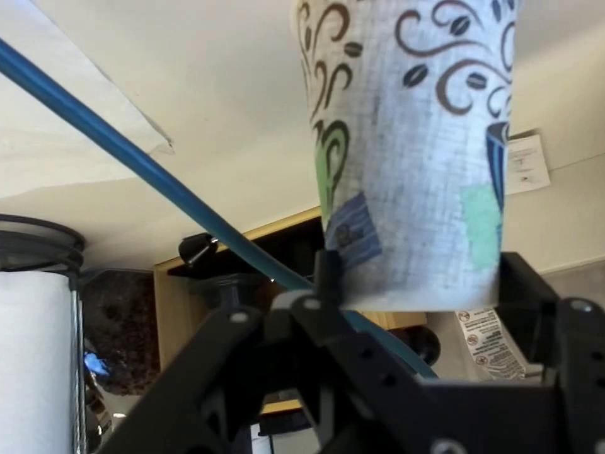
> What's the 3D distance point (563, 316) to the cup near (415, 164)? (in millimetres) Say it as you would aloud.
Sixty-one millimetres
> Let me know whether the cup near (415, 164) is farther from the camera than 300 millimetres. (Y/N)
N
> the depth at point (452, 422)? (in millimetres) Say it as you would aloud.
Seventy-four millimetres
